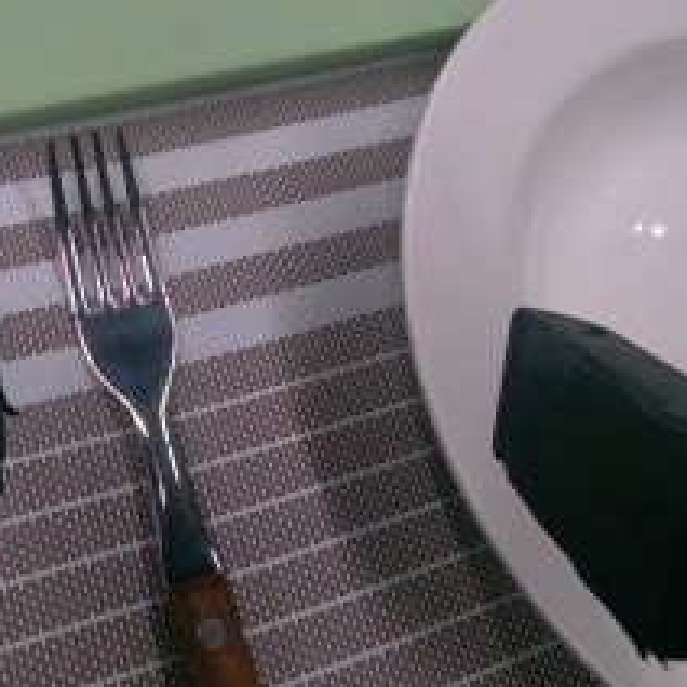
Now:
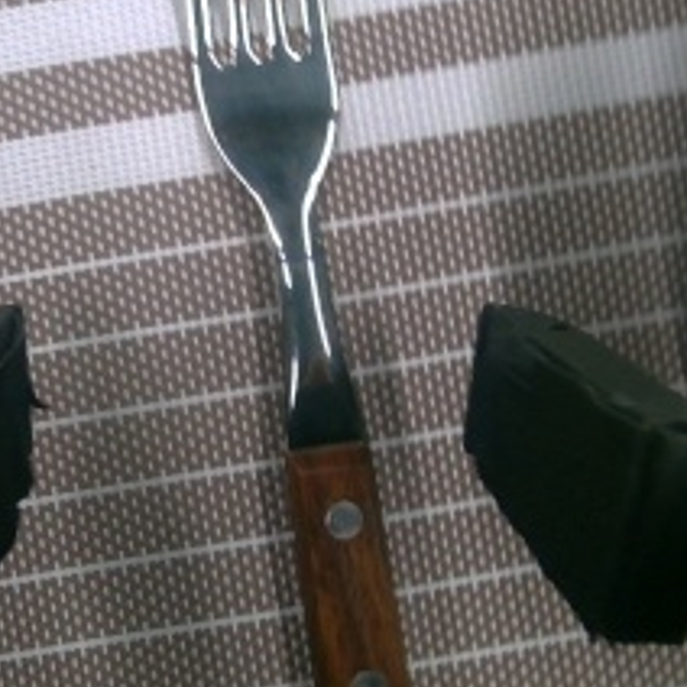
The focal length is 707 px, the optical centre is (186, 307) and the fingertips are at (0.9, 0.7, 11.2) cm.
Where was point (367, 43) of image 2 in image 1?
[191, 290]
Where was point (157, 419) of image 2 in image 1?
[67, 576]
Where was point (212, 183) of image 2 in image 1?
[93, 394]
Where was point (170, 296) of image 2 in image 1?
[69, 480]
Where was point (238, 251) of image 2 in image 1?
[116, 441]
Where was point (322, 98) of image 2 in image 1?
[164, 329]
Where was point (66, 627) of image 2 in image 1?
out of view
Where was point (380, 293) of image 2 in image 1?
[222, 460]
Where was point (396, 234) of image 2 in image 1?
[228, 418]
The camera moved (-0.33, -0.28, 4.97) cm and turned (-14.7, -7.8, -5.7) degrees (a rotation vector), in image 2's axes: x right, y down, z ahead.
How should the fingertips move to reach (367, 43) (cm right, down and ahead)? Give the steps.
In image 1: (191, 290)
Lens distortion: small
With the camera's turn undone = (191, 290) rotated by (14.7, 7.8, 5.7) degrees = (302, 108)
Disparity in x = 302 − 367 = -65 px
Pixels from centre = 302 − 186 = 116 px
Depth = (focal length × move right − pixels from centre × move ahead) ÷ disparity = (707 × (-0.33) − 116 × 4.97) ÷ (-65) = (-233.31 − 576.52) ÷ (-65) = -809.83 ÷ (-65) = 12.5 cm
Right of the camera = (x − centre x) × depth ÷ focal length = (367 − 186) × 12.5 ÷ 707 = 3.2 cm
Down from the camera = (y − centre y) × depth ÷ focal length = (43 − 307) × 12.5 ÷ 707 = -4.7 cm
From the fingertips = (right, down, depth) − fingertips = (3.2, -4.7, 12.5) − (0.9, 0.7, 11.2) = (2.3, -5.4, 1.3) cm
Between the fingers? no
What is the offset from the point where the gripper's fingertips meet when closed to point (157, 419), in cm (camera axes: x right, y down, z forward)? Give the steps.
In image 1: (67, 576)
Lens distortion: small
With the camera's turn undone = (67, 576) rotated by (14.7, 7.8, 5.7) degrees = (153, 373)
Disparity in y = 373 − 419 = -46 px
Pixels from centre = 373 − 307 = 66 px
Depth = (focal length × move down − pixels from centre × move ahead) ÷ disparity = (707 × (-0.28) − 66 × 4.97) ÷ (-46) = (-197.96 − 328.02) ÷ (-46) = -525.98 ÷ (-46) = 11.4 cm
Right of the camera = (x − centre x) × depth ÷ focal length = (157 − 186) × 11.4 ÷ 707 = -0.5 cm
Down from the camera = (y − centre y) × depth ÷ focal length = (419 − 307) × 11.4 ÷ 707 = 1.8 cm
From the fingertips = (right, down, depth) − fingertips = (-0.5, 1.8, 11.4) − (0.9, 0.7, 11.2) = (-1.4, 1.1, 0.2) cm
Between the fingers? maybe
